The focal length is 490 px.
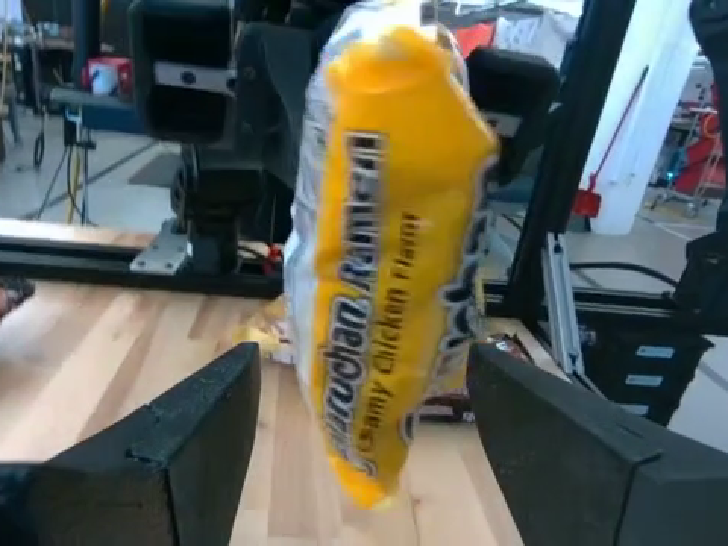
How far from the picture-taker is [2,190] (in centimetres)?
318.8

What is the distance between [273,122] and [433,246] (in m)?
0.124

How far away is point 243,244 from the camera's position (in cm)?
57.7

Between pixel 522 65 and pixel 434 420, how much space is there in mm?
262

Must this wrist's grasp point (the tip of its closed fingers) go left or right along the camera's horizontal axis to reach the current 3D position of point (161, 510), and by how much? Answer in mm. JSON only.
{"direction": "left", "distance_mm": 24}

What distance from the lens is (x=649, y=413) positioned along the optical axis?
0.633m

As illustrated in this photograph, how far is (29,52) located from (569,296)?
511.0 centimetres

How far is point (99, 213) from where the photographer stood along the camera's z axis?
9.488 feet

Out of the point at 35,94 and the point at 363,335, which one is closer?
the point at 363,335

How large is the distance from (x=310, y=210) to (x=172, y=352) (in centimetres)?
36.5

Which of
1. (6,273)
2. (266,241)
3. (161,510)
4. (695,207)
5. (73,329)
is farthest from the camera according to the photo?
(695,207)

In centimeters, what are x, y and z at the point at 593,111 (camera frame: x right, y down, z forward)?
(22.0, -15.6, 49.4)

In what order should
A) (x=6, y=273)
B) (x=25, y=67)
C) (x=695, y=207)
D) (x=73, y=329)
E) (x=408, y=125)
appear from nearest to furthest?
(x=408, y=125) < (x=73, y=329) < (x=6, y=273) < (x=25, y=67) < (x=695, y=207)

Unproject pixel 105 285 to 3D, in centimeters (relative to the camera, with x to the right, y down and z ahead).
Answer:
(-28.0, 1.4, 50.8)

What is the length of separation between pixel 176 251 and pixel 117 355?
185 mm

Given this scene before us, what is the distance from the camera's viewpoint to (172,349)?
41.9 cm

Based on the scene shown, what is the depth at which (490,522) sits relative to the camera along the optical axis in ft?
0.993

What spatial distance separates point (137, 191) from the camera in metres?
3.421

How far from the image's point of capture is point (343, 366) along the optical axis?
103mm

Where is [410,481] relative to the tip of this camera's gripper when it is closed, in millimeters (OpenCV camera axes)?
(29, 116, 213)

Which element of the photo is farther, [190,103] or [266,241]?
[266,241]

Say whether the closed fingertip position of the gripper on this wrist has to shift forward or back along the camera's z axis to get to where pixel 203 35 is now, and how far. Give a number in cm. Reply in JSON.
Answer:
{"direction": "forward", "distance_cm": 9.2}

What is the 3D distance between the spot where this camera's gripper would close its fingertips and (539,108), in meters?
0.175

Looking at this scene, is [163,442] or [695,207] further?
[695,207]

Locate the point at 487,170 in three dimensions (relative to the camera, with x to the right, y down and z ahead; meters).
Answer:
(0.022, -0.019, 0.092)

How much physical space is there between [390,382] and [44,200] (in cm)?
374.0

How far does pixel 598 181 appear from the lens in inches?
147.68
